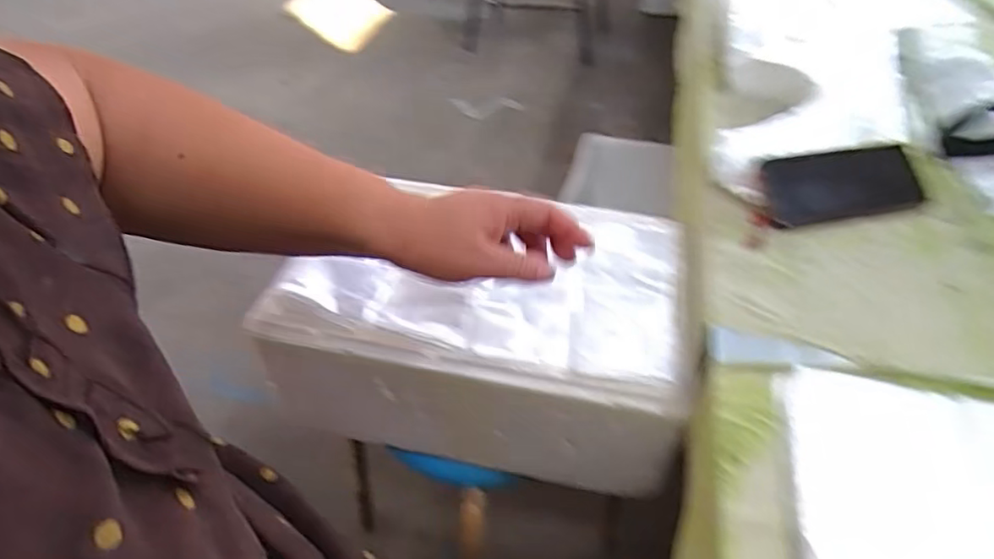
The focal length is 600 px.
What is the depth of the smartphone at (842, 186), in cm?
59.4
